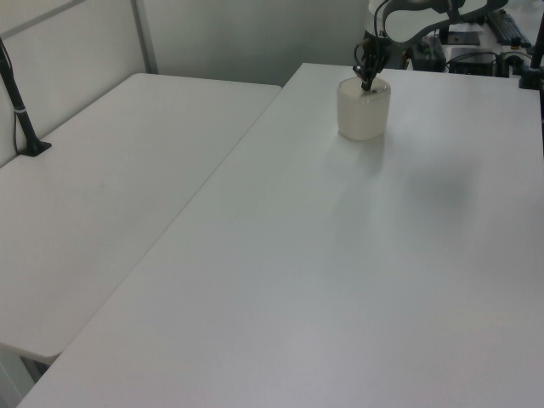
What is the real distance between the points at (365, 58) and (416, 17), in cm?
25.3
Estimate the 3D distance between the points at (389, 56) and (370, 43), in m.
0.11
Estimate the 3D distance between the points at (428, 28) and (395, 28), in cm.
6.7
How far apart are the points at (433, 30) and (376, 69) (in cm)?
29.7
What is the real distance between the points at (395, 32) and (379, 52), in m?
0.18
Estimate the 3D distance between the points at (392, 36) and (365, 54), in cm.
18.8
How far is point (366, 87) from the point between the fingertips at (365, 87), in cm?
1.6
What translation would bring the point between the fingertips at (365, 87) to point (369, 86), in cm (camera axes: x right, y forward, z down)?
0.6, -1.8, 0.0
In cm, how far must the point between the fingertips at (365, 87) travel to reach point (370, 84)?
2.2
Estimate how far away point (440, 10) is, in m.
1.00
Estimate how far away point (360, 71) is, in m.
1.28
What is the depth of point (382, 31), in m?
1.20
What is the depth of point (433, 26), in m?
1.03
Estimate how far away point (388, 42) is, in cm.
123.1
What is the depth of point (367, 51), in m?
1.26
